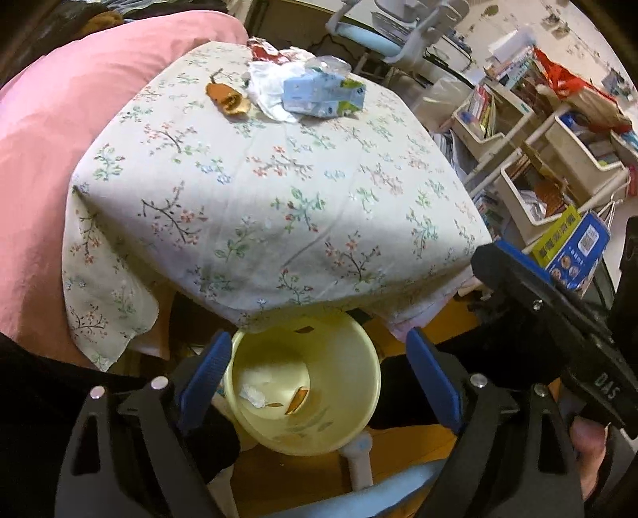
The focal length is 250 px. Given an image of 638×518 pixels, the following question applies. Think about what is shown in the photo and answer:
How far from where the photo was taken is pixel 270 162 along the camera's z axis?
194 millimetres

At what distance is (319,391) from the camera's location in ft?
1.551

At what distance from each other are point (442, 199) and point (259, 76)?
0.931 feet

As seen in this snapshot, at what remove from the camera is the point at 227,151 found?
0.599 ft

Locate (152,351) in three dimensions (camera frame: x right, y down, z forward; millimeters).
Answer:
(-228, 115, 266)

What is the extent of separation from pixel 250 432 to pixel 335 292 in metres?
0.193

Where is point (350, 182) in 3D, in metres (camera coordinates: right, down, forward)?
(0.030, -0.080, 0.221)

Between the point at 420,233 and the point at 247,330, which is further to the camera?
the point at 247,330

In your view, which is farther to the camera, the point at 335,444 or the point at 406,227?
the point at 335,444

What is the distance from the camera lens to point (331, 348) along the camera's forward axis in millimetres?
434

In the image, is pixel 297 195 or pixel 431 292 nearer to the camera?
pixel 297 195

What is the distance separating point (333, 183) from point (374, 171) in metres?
0.071

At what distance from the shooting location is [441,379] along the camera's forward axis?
0.073m

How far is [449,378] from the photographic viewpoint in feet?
0.233

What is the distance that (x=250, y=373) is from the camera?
18.27 inches

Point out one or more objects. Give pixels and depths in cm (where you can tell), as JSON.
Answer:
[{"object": "flower-print table", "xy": [278, 207], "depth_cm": 17.9}, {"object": "pink cover", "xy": [60, 139]}, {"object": "clear plastic bag", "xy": [328, 64]}, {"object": "orange peel", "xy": [229, 99], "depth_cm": 20.3}, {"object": "pale yellow bin", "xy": [278, 422]}, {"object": "red wrapper", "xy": [264, 51]}]

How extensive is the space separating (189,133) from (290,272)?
0.163m

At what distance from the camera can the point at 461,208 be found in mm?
292
